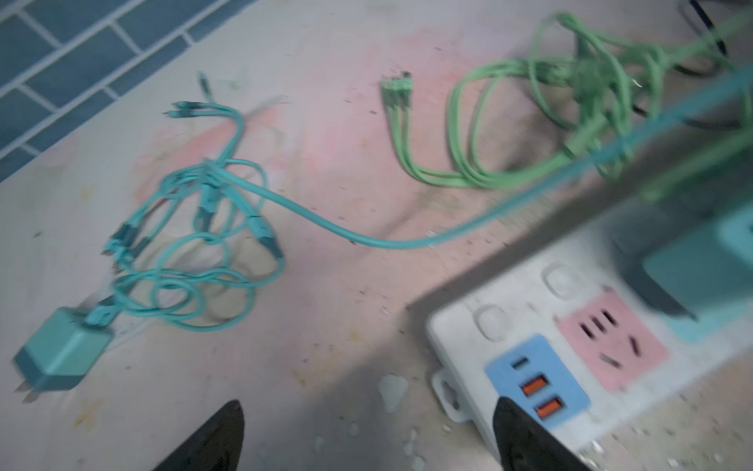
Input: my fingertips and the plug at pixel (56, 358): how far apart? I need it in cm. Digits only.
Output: 24.6
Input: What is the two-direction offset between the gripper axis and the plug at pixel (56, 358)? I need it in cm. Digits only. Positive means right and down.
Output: [-22.4, 5.9]
